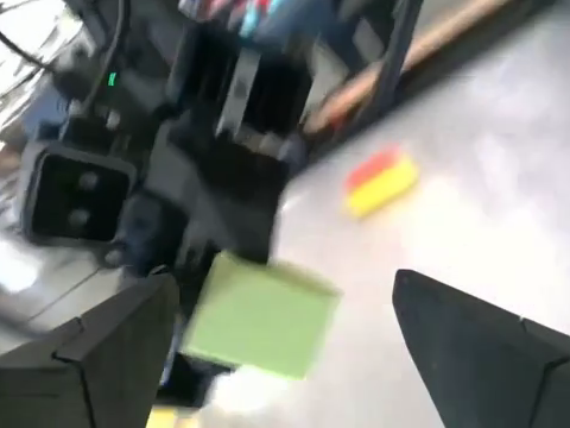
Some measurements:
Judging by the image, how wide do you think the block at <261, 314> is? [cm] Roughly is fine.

4 centimeters

